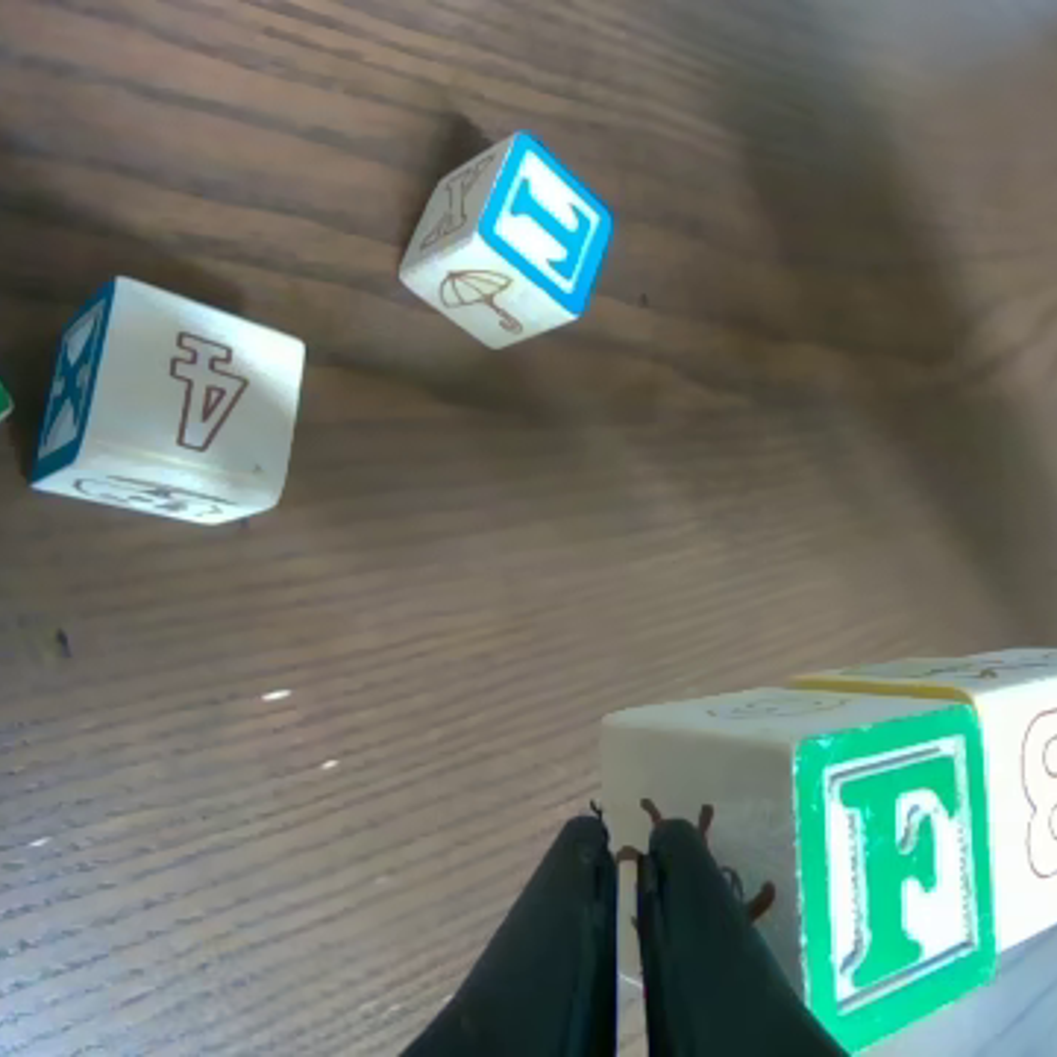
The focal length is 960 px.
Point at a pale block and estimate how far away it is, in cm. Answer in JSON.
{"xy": [171, 409], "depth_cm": 14.2}
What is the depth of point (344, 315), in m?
0.199
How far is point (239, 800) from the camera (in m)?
0.174
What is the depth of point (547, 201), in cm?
20.1
